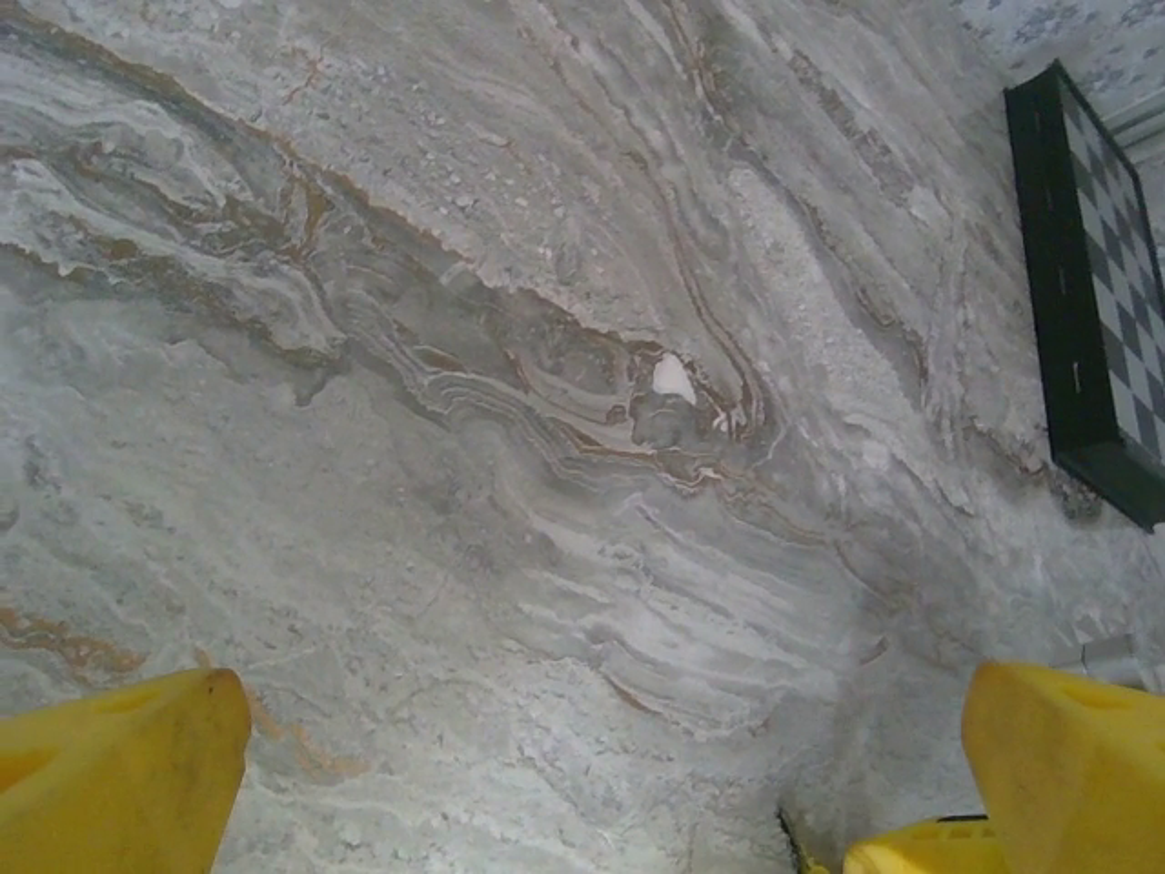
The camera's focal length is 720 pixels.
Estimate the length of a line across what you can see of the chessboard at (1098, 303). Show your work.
Real size ~ 37.0 cm
Edges: (1068, 75), (1127, 515)
Size in the image = sqrt((1127 - 1068)**2 + (515 - 75)**2) = 444 px
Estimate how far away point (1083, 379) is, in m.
0.48
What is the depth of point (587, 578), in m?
0.22
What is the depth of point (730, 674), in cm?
24.7
